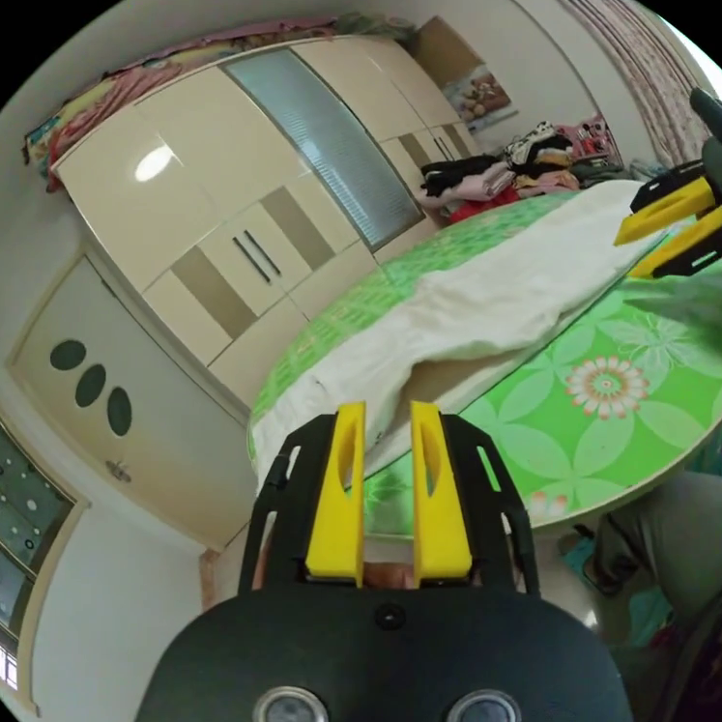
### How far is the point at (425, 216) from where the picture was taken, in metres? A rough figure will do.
1.56 m.

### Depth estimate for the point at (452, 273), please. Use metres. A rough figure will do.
0.54 m.

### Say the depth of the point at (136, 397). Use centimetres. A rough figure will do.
137 cm.

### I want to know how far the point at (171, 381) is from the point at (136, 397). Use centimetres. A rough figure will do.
26 cm.

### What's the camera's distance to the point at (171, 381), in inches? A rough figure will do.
58 in.

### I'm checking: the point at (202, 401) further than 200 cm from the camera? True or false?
False.

